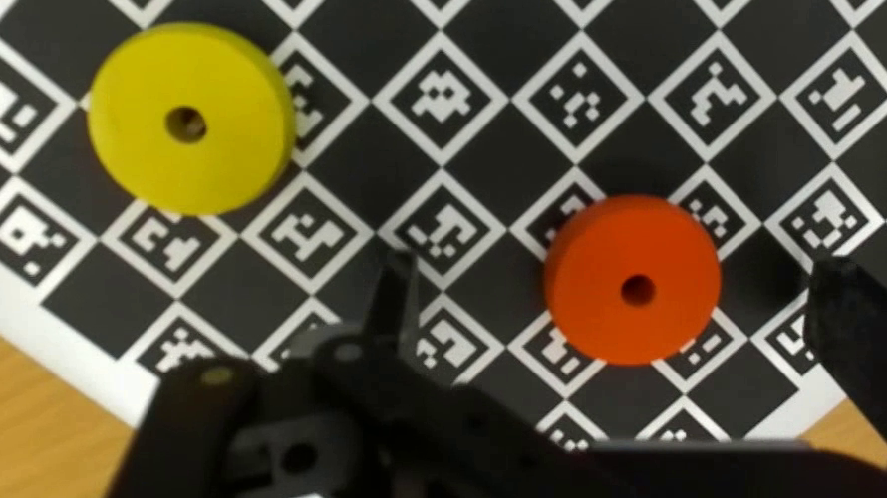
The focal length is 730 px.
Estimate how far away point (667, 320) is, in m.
0.153
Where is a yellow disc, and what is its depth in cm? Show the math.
Position in the image: (190, 86)
Edge pixels: (97, 71), (287, 166)
Apparent size = √((287 - 97)² + (166 - 71)²) = 212 px
True size ≈ 3.7 cm
Distance = focal length × true size / apparent size = 730 × 3.7 / 212 = 12.7 cm
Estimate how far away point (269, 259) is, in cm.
15.4
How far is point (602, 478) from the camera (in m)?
0.079
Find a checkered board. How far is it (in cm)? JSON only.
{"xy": [440, 30], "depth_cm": 14.3}
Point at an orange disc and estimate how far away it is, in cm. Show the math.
Position in the image: (632, 256)
Edge pixels: (542, 280), (722, 280)
Apparent size = 722 - 542 = 180 px
True size ≈ 3.7 cm
Distance = focal length × true size / apparent size = 730 × 3.7 / 180 = 15.0 cm
